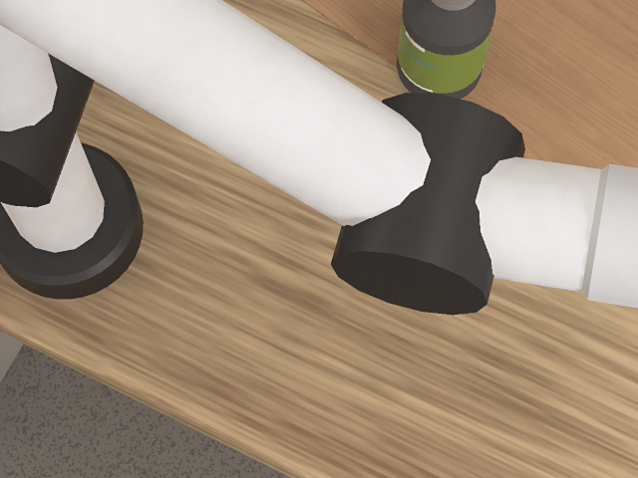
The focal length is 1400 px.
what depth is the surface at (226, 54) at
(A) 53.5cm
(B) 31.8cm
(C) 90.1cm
A
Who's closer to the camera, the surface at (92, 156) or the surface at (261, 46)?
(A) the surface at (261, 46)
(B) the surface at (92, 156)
A
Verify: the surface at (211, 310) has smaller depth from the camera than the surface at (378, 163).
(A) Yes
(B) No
B
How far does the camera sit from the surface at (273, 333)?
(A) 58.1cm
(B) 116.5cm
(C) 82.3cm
C
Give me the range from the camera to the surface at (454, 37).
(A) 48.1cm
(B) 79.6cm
B
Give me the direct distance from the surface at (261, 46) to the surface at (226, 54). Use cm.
1.7cm
